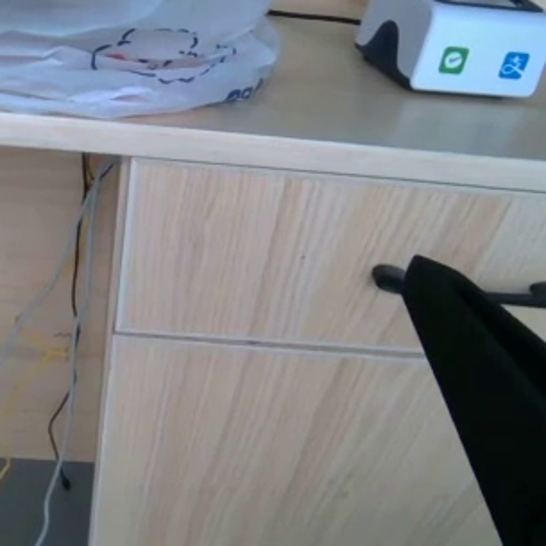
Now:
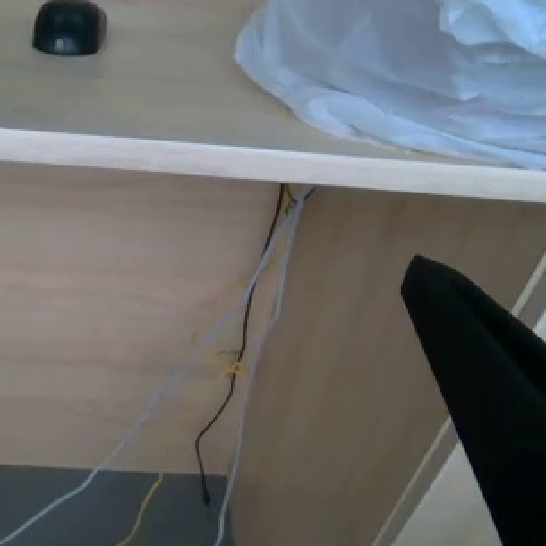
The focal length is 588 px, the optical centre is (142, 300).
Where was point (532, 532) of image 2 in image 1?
on the gripper
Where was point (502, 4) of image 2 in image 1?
out of view
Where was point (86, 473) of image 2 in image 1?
out of view
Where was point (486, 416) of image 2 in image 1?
on the gripper
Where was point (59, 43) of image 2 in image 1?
out of view
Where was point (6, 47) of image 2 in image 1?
out of view
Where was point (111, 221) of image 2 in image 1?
out of view
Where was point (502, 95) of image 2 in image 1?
out of view
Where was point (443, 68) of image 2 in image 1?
out of view
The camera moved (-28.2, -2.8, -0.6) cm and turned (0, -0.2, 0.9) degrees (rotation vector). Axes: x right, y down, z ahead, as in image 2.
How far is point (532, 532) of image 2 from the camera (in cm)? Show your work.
Match in image 1: it moves with the camera, so can't triangulate
Depth ≈ 8.9 cm
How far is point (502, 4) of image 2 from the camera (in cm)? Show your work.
Match in image 1: out of view, so can't triangulate
Depth ≈ 24.0 cm
